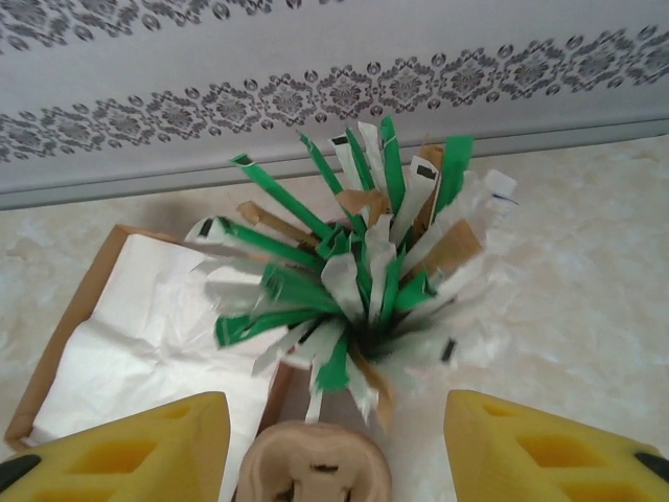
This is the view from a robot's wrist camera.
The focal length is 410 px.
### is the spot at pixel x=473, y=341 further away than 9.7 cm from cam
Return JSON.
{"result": true}

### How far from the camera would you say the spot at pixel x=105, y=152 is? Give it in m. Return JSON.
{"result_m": 0.475}

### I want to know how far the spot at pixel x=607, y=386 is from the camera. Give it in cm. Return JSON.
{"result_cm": 34.3}

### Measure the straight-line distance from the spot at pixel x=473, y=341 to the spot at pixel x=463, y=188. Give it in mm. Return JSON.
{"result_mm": 68}

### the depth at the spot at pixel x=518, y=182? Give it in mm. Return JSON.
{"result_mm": 426}

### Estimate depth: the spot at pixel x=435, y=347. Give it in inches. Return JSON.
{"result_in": 6.2}

